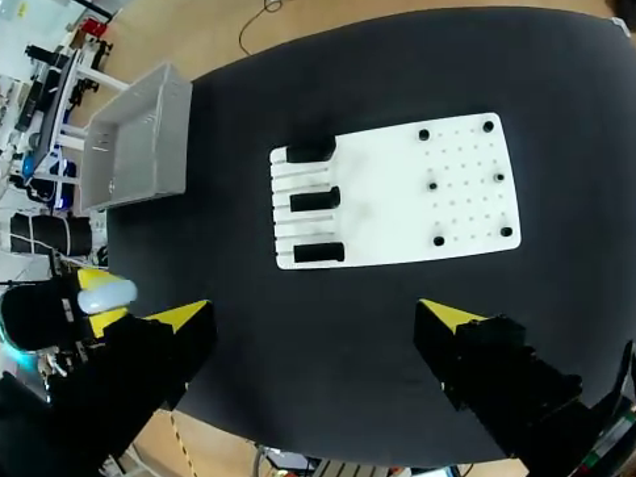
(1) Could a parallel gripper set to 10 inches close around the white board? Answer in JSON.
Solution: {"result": true}
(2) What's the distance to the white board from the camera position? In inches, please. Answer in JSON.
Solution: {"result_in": 12.1}
